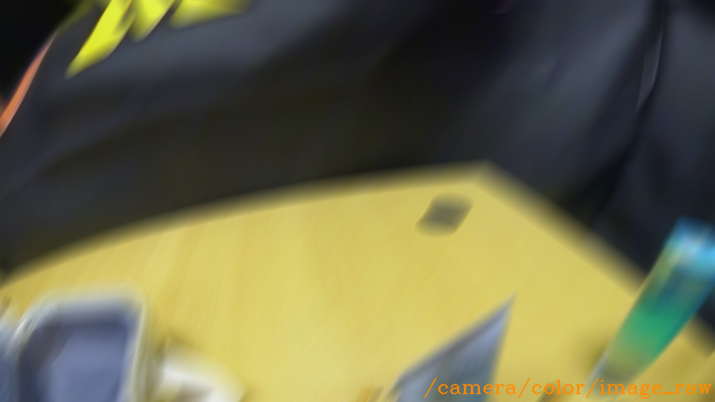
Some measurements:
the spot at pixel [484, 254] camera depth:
12.4 inches
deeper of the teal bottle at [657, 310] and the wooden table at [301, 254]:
The wooden table
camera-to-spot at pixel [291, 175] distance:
18.0 inches
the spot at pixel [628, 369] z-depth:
5.0 inches
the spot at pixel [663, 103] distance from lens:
17.3 inches
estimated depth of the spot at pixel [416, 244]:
13.4 inches
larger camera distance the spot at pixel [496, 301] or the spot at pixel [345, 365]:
The spot at pixel [496, 301]
